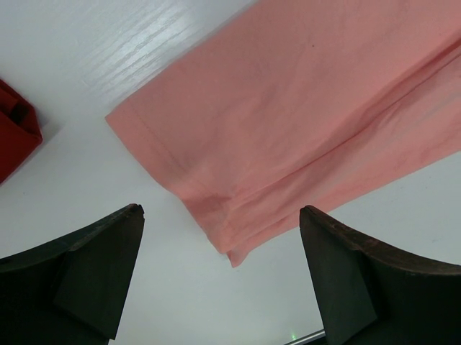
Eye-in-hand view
Question: What's the distance from my viewpoint to the dark red cloth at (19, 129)?
Answer: 19.2 centimetres from the camera.

Question: Does the dark red cloth lie left or right of the jaws?
Answer: My answer: left.

